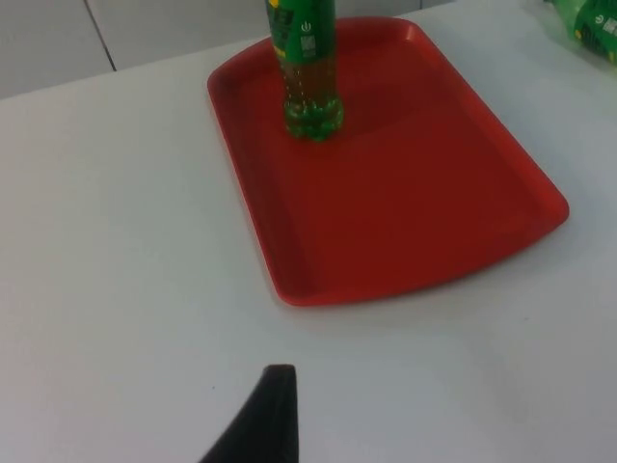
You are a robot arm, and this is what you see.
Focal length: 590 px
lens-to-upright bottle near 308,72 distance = 53.2 centimetres.
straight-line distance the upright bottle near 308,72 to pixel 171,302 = 23.5 centimetres.
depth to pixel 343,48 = 68.4 centimetres.
